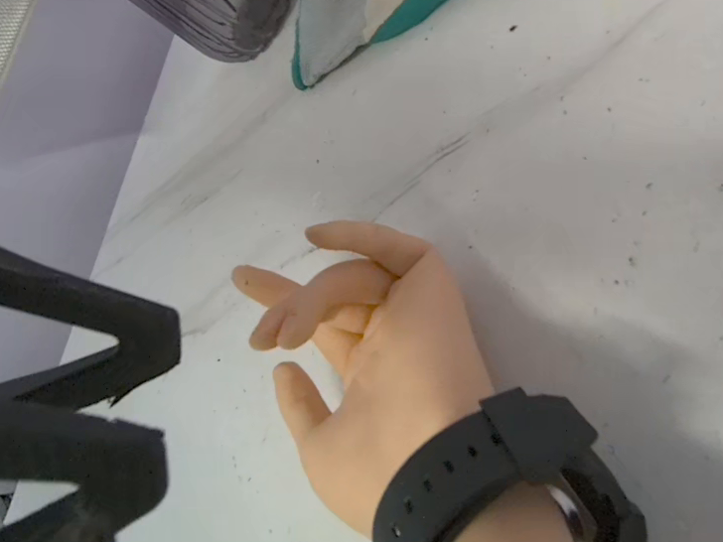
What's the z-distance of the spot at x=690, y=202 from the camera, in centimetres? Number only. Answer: 20.5
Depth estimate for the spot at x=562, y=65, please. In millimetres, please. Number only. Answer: 259
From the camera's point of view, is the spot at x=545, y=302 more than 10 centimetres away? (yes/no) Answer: yes
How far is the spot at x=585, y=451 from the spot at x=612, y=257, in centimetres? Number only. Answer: 7.1
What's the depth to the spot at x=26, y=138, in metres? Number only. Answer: 0.654
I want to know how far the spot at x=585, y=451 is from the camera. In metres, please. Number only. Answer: 0.178
